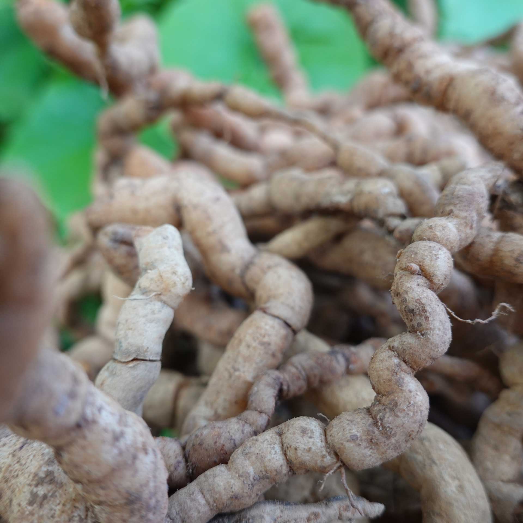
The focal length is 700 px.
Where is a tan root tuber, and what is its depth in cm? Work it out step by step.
Location: (152, 313)
Endpoints: (123, 405), (171, 226)
Apparent size = √((171 − 123)² + (405 − 226)²) = 185 px
Actual size ≈ 3.8 cm
Depth = focal length × actual size / apparent size = 700 × 3.8 / 185 = 14.4 cm
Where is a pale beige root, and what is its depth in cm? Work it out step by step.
Location: (383, 374)
Endpoints: (182, 521), (498, 168)
Apparent size = √((498 − 182)² + (521 − 168)²) = 474 px
Actual size ≈ 8.9 cm
Depth = focal length × actual size / apparent size = 700 × 8.9 / 474 = 13.1 cm
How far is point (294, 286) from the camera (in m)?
0.167
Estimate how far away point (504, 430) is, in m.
0.157
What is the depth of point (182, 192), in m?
0.179
